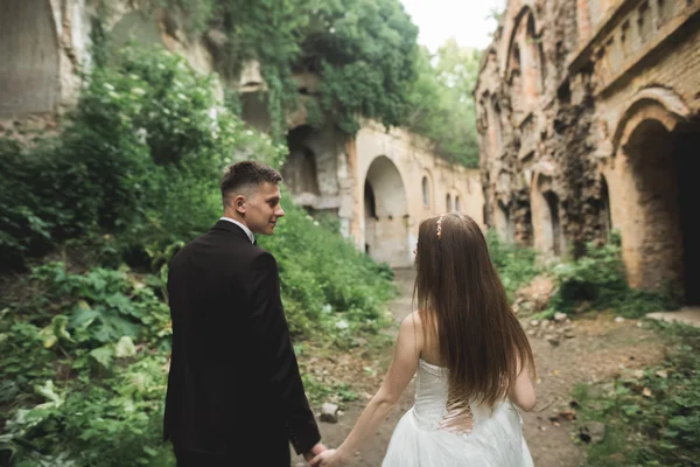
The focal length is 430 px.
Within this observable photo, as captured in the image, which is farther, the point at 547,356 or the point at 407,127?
the point at 407,127

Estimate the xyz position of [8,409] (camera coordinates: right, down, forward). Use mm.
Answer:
(-2652, 1364, 3314)

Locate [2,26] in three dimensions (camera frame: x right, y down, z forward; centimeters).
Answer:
(-541, -323, 665)

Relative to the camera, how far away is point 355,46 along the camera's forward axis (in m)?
15.9

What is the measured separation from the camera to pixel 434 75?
24578mm

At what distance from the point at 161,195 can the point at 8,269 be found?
2.42 metres

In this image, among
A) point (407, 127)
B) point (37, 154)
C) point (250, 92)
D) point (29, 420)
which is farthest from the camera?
point (407, 127)

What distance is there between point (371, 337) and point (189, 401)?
18.3 ft

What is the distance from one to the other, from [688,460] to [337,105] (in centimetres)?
1541

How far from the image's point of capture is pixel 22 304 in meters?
4.55

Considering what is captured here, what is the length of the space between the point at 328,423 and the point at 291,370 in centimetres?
287

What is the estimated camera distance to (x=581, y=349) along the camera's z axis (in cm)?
588

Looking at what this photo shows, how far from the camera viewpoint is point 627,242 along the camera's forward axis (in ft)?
22.9

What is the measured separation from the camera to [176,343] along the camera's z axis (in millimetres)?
1884

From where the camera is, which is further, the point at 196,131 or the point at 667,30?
the point at 196,131

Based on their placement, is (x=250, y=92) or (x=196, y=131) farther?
(x=250, y=92)

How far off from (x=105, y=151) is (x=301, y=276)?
3558mm

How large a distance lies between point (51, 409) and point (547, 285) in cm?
814

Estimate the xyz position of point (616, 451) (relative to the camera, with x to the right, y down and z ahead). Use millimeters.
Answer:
(2026, 1654, 3242)

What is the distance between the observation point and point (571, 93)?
880 cm

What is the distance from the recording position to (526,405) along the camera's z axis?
1764 mm

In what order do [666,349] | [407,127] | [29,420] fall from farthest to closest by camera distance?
[407,127] > [666,349] > [29,420]

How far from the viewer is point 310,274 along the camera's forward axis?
25.8 ft
